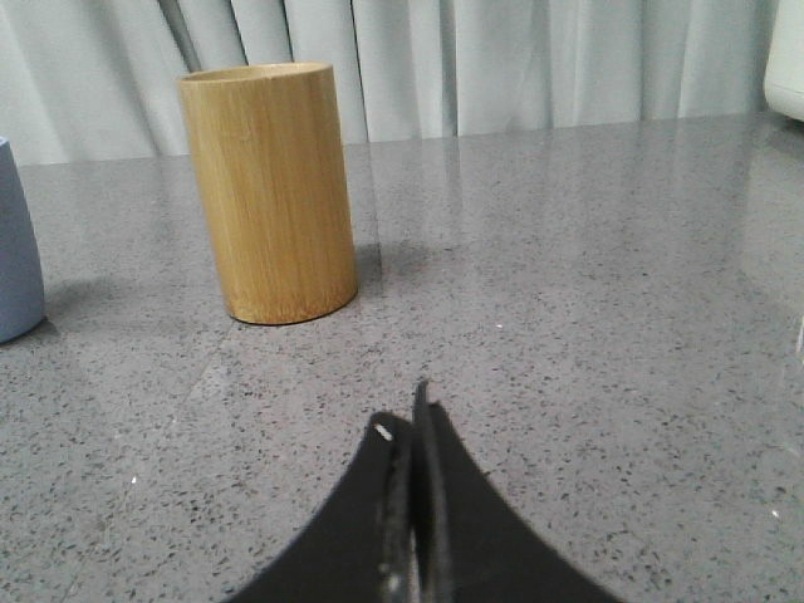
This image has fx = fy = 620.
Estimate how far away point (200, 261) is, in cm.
44.3
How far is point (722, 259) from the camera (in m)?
0.372
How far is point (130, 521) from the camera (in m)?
0.220
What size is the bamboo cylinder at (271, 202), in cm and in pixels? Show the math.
True span ≈ 14.8 cm
Opposite edges: (254, 66), (287, 321)
Span in the image = √((287 − 254)² + (321 − 66)²) = 257 px
